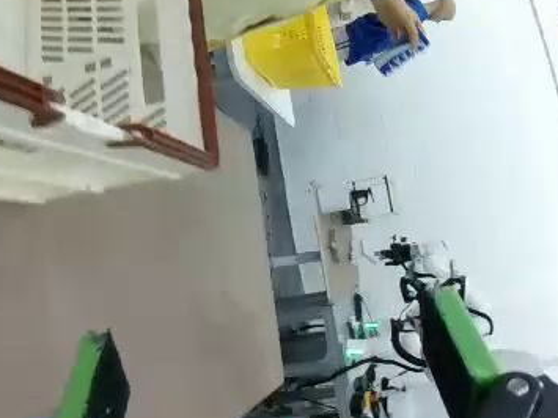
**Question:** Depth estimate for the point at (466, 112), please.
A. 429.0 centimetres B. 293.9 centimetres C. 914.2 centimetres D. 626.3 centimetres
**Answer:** A. 429.0 centimetres

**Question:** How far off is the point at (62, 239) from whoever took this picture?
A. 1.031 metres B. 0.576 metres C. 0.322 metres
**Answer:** B. 0.576 metres

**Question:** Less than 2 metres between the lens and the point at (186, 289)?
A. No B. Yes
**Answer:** B. Yes

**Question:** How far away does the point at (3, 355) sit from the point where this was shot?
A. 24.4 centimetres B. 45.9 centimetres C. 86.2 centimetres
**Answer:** B. 45.9 centimetres

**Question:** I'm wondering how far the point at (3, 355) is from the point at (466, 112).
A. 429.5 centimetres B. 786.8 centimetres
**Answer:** A. 429.5 centimetres

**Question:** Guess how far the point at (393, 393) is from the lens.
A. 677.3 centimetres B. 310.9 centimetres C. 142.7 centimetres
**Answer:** B. 310.9 centimetres

